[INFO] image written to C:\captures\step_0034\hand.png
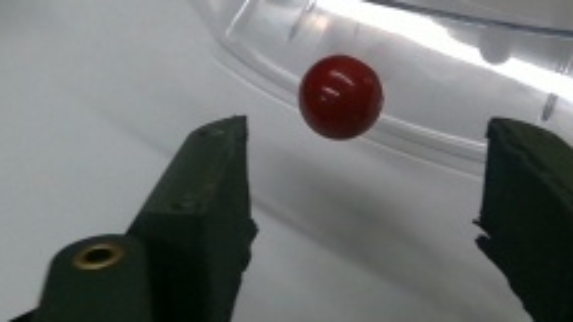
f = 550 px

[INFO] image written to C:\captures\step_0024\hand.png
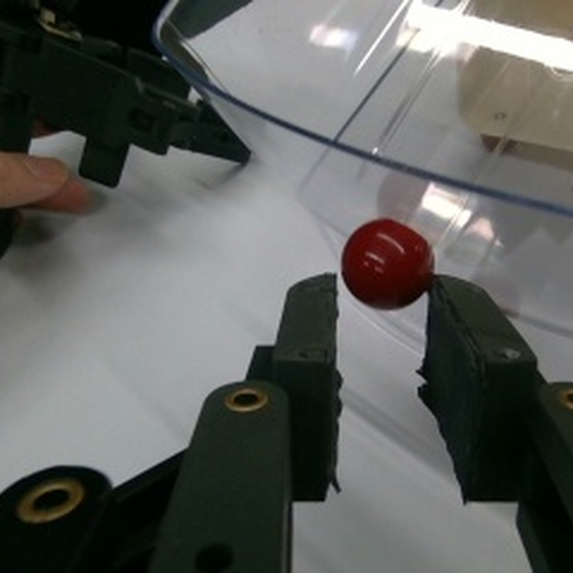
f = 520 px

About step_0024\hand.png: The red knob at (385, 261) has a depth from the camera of 101 millimeters.
